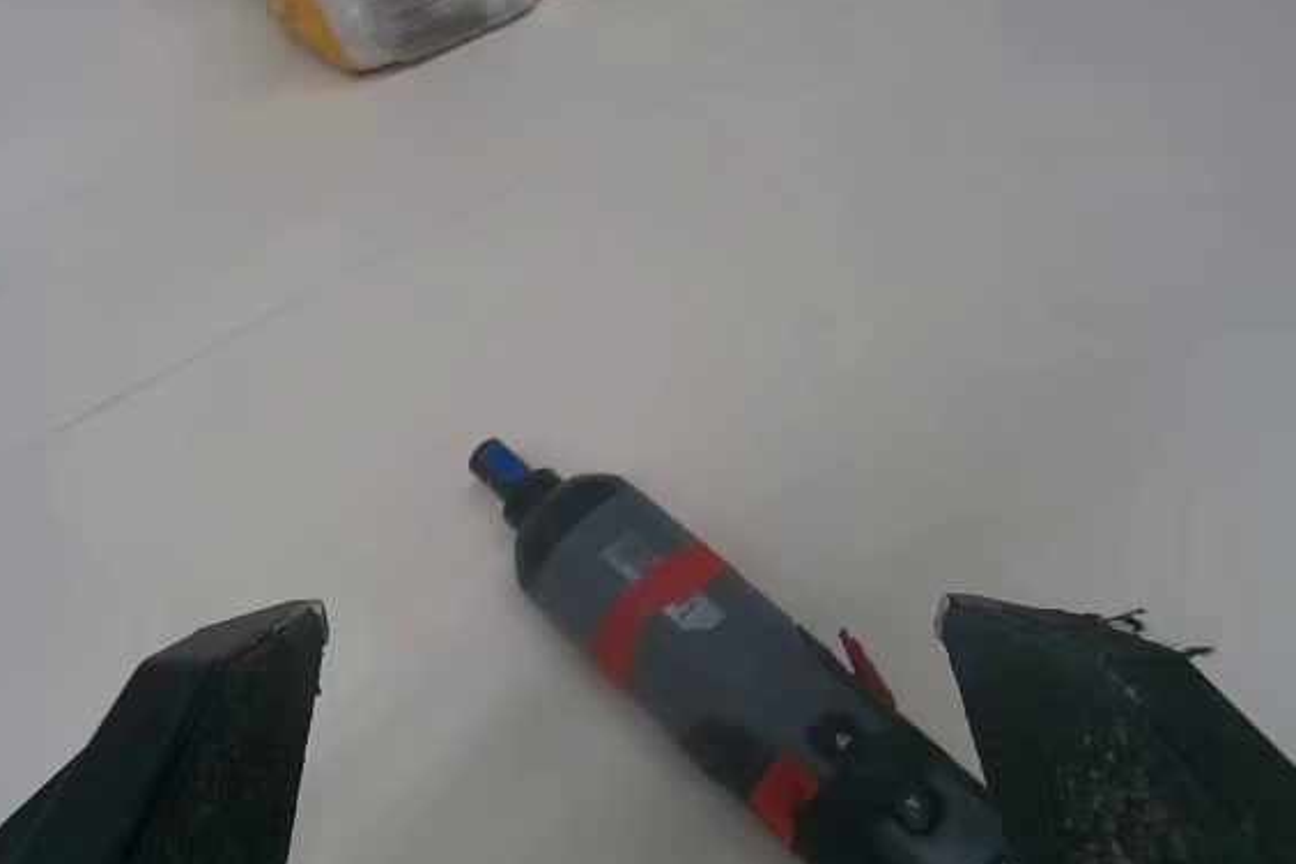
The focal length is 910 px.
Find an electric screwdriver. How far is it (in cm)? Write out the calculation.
Position in the image: (844, 782)
Edge pixels: (755, 814), (871, 690)
Span in the image = √((871 - 755)² + (814 - 690)²) = 170 px
Actual span ≈ 3.0 cm
Depth = focal length · actual span / span in the image = 910 · 3.0 / 170 = 16.1 cm
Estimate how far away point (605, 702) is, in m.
0.19
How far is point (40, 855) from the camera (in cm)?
5.9
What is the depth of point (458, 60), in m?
0.30
